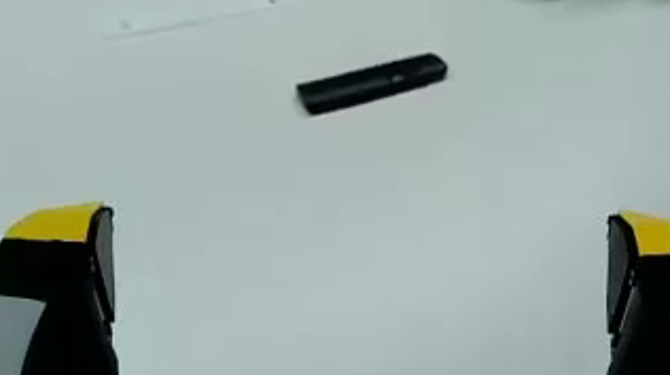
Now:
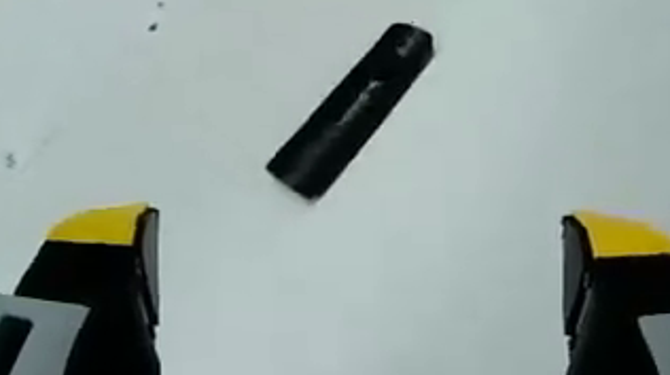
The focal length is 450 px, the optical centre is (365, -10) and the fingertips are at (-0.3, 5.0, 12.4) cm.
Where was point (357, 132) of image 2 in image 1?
[368, 94]
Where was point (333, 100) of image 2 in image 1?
[364, 73]
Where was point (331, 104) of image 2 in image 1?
[361, 74]
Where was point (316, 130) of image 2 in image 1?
[344, 83]
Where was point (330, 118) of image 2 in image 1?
[357, 81]
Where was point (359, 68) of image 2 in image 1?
[392, 65]
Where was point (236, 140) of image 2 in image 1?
[285, 67]
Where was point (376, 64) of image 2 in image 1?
[404, 68]
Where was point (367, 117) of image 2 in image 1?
[380, 91]
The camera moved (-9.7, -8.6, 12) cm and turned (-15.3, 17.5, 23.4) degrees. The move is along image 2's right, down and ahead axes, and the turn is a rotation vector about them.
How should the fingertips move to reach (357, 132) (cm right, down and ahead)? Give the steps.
Same point in image 1: (368, 94)
Lens distortion: small
Corrected for the turn = (368, 94) rotated by (15.3, -17.5, -23.4) degrees = (249, -6)
Parallax in y = -6 - 132 = -138 px
Pixels from centre = -6 - (-10) = 4 px
Depth = (focal length * move down - pixels from centre * move ahead) / parallax = (450 * (-8.6) - 4 * 12) / (-138) = (-3870 - 48) / (-138) = -3918 / (-138) = 28.4 cm
Right of the camera: about -0.5 cm
Down from the camera: about 9.3 cm
Offset = (right, down, depth) - fingertips = (-0.5, 9.3, 28.4) - (-0.3, 5.0, 12.4) = (-0.2, 4.3, 16.0) cm
Is that point where the fingertips would close? no
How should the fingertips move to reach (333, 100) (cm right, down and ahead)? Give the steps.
Same point in image 1: (364, 73)
Lens distortion: small
Corrected for the turn = (364, 73) rotated by (15.3, -17.5, -23.4) degrees = (236, -23)
Parallax in y = -23 - 100 = -123 px
Pixels from centre = -23 - (-10) = -13 px
Depth = (focal length * move down - pixels from centre * move ahead) / parallax = (450 * (-8.6) - (-13) * 12) / (-123) = (-3870 - (-156)) / (-123) = -3714 / (-123) = 30.2 cm
Right of the camera: about -2.2 cm
Down from the camera: about 7.6 cm
Offset = (right, down, depth) - fingertips = (-2.2, 7.6, 30.2) - (-0.3, 5.0, 12.4) = (-1.9, 2.6, 17.8) cm
Is that point where the fingertips would close? no
